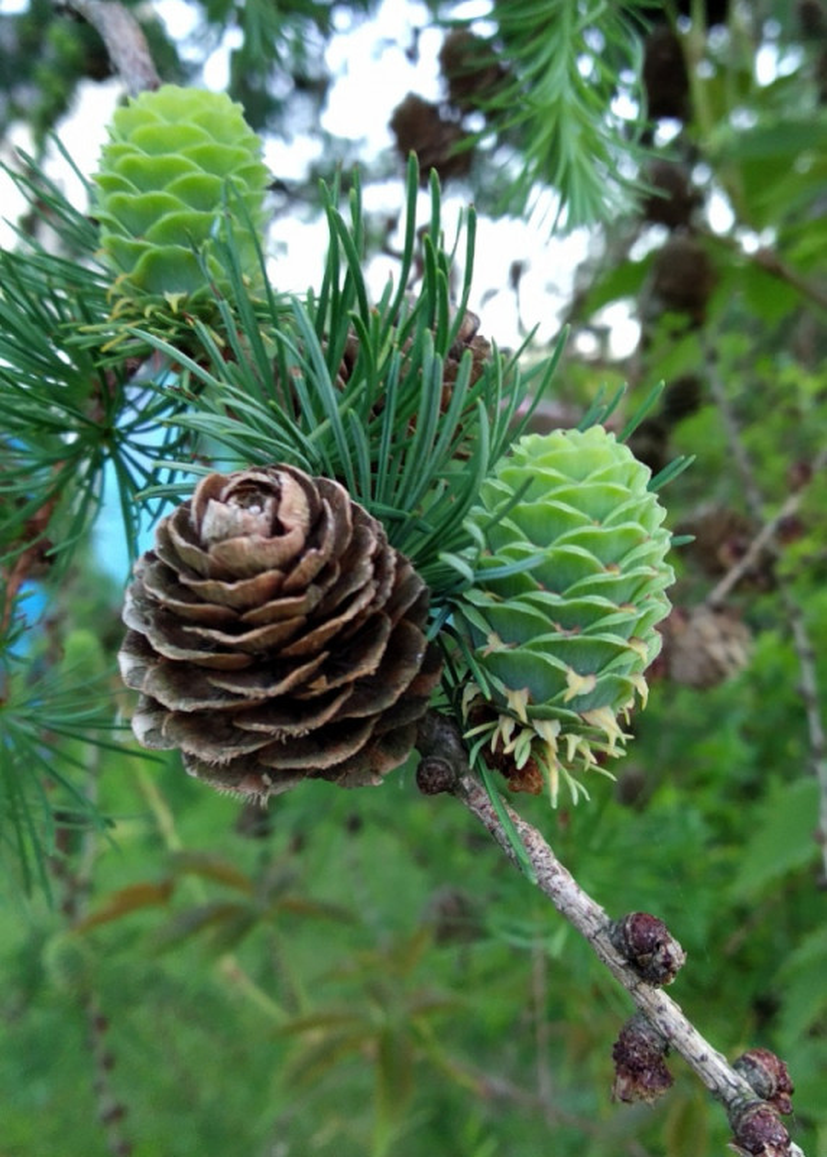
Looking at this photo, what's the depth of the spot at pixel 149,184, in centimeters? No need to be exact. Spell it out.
thirteen centimetres

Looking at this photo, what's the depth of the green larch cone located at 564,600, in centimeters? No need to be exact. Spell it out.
eleven centimetres

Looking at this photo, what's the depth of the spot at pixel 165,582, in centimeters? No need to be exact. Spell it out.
eleven centimetres

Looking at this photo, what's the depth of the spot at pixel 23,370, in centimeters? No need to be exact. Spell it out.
fourteen centimetres

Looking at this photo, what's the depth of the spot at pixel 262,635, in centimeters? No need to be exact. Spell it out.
ten centimetres

